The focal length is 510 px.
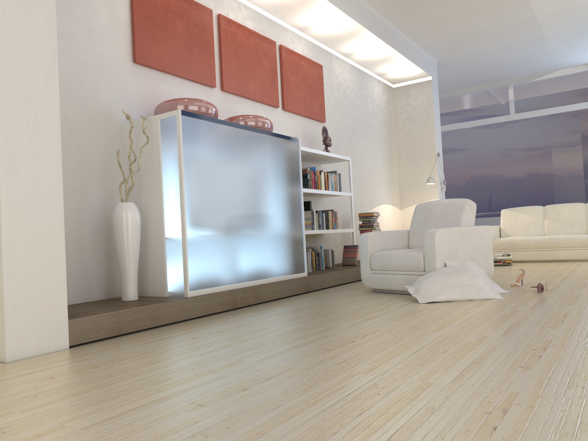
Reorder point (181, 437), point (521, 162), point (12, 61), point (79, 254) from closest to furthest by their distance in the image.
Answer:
point (181, 437) < point (12, 61) < point (79, 254) < point (521, 162)

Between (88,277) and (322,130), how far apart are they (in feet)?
11.9

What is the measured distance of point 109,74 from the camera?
13.4 ft

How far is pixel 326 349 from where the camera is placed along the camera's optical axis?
254 cm

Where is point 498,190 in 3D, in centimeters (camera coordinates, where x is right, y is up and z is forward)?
(629, 91, 1570)

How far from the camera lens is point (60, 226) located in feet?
9.51

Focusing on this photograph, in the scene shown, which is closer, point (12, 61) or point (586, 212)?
point (12, 61)

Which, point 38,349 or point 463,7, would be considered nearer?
point 38,349

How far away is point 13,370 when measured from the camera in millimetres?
2449

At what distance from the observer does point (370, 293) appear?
187 inches

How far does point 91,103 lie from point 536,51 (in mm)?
7948

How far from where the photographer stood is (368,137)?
822 cm

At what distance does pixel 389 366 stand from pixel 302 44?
17.7ft

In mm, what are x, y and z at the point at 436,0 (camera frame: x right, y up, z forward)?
(1875, 2905, 6717)

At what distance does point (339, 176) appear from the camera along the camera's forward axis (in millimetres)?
6446

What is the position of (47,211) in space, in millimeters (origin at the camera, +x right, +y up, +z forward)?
(-1374, 50, 2843)

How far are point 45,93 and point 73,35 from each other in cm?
122

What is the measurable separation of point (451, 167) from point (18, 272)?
14437mm

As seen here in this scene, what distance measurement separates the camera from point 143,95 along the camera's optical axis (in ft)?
14.4

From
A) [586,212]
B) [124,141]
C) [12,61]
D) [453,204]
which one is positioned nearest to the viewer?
[12,61]

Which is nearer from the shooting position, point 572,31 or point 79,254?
point 79,254

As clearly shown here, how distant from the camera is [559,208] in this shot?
25.9 feet

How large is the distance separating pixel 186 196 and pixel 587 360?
2.74m
